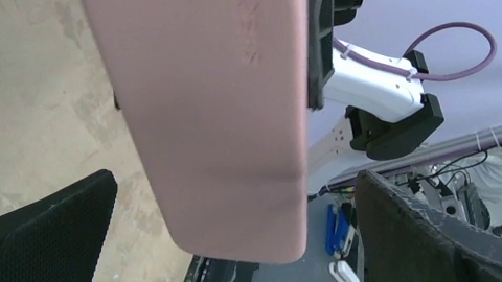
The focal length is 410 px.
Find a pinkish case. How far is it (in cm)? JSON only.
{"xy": [195, 2], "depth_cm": 11.9}
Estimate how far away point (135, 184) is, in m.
0.60
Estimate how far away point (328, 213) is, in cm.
109.5
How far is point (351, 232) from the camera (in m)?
1.10
